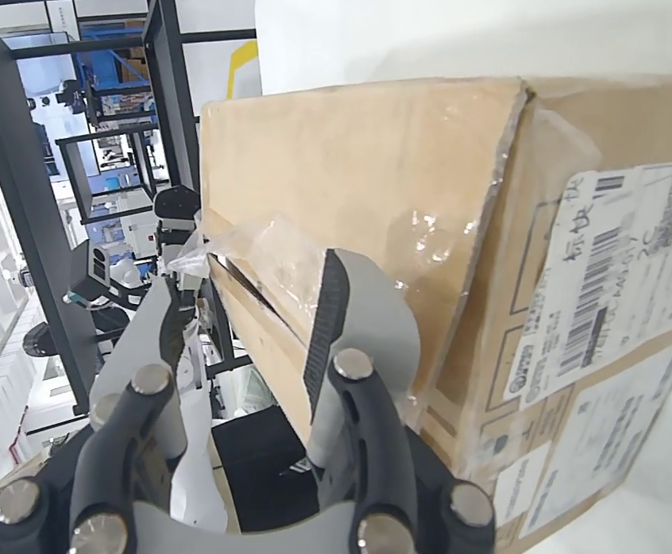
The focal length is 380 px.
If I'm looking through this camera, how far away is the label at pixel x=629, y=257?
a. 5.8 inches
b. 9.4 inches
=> a. 5.8 inches
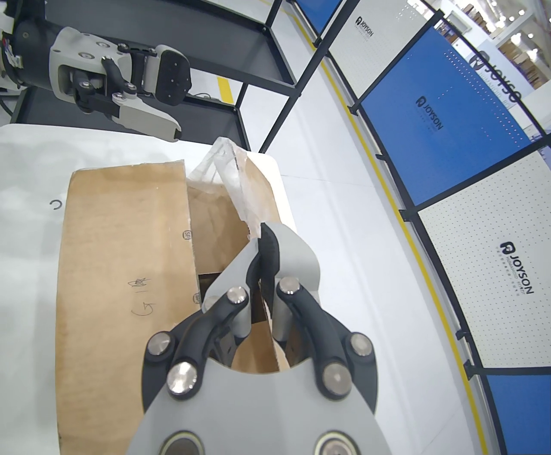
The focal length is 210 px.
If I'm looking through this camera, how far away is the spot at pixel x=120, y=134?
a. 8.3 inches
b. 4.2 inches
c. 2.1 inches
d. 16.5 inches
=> d. 16.5 inches
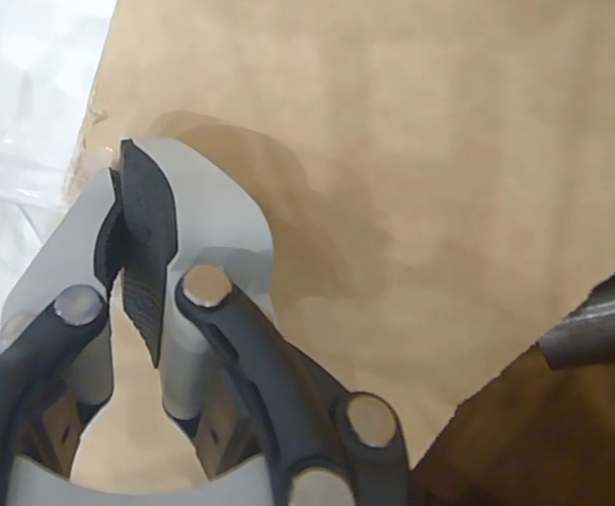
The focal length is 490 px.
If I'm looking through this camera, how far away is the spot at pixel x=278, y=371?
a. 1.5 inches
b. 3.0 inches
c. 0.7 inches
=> b. 3.0 inches
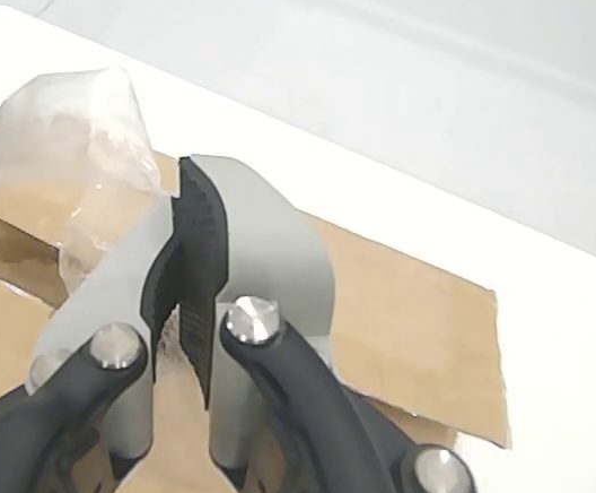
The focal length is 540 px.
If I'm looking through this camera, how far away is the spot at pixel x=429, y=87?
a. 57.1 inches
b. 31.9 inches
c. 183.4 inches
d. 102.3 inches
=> a. 57.1 inches
